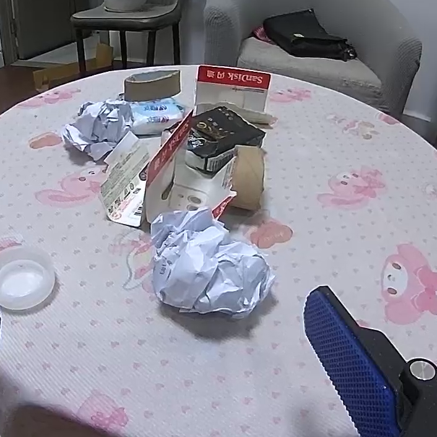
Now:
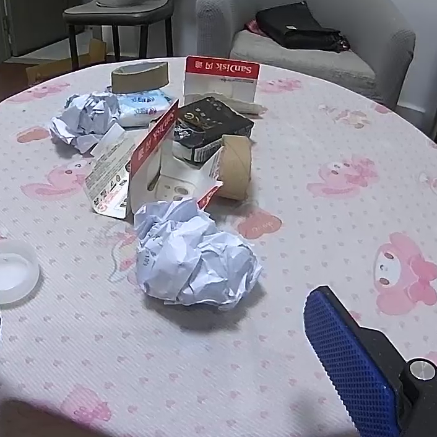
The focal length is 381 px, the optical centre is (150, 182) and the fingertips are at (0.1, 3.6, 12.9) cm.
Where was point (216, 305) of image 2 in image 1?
[231, 313]
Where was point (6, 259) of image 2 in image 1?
[21, 265]
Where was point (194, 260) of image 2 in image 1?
[211, 270]
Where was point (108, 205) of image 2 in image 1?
[122, 213]
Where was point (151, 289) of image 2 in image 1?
[167, 298]
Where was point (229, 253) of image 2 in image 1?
[245, 263]
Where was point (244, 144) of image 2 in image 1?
[256, 154]
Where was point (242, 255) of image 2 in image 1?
[257, 265]
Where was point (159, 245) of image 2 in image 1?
[175, 254]
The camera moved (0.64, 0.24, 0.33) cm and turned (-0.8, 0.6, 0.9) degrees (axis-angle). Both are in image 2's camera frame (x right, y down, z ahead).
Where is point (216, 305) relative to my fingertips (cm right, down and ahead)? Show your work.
In image 1: (231, 313)
Lens distortion: too large to triangulate
Depth ≈ 16.3 cm
Right of the camera ≈ 3.0 cm
Down from the camera ≈ 5.5 cm
From the fingertips = (right, down, depth) - fingertips = (3.0, 5.5, 16.3) - (0.1, 3.6, 12.9) = (2.9, 1.9, 3.4) cm
Between the fingers? no
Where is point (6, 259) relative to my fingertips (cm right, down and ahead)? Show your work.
In image 1: (21, 265)
Lens distortion: too large to triangulate
Depth ≈ 20.8 cm
Right of the camera ≈ -8.4 cm
Down from the camera ≈ 4.5 cm
From the fingertips = (right, down, depth) - fingertips = (-8.4, 4.5, 20.8) - (0.1, 3.6, 12.9) = (-8.5, 0.9, 7.9) cm
Between the fingers? no
